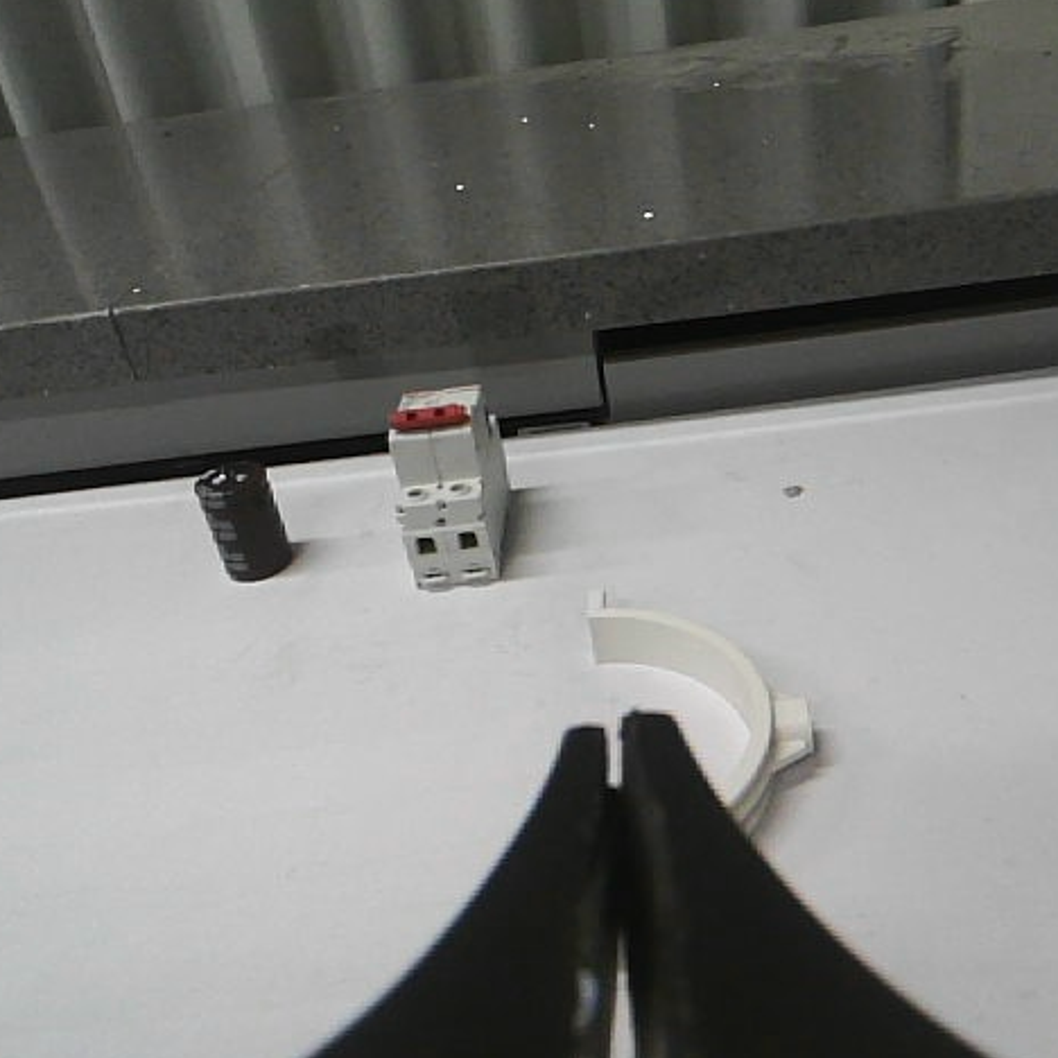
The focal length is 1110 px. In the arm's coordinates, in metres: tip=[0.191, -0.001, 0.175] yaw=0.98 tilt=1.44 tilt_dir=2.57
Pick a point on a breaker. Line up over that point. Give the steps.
Breaker: pixel (448, 489)
Spot straight below the gripper: below the picture
Error right in the picture ~ -0.090 m
Error up in the picture ~ 0.318 m
Picture right, in the arm's axes = (cos(yaw), sin(yaw)) = (cos(0.98), sin(0.98)) = (0.557, 0.830)
Picture up, in the arm's axes = (-sin(yaw), cos(yaw)) = (-0.830, 0.557)
Move = error right * picture right + error up * picture up = -0.090 * (0.557, 0.830) + 0.318 * (-0.830, 0.557) = (-0.314, 0.102) m
Target = tip + move = (0.191, -0.001) + (-0.314, 0.102) = (-0.123, 0.101) m
Length of the move = sqrt((-0.314)**2 + 0.102**2) = 0.330 m
Lined up before moving (within 0.02 m)? 0.330 >= 0.02, so no
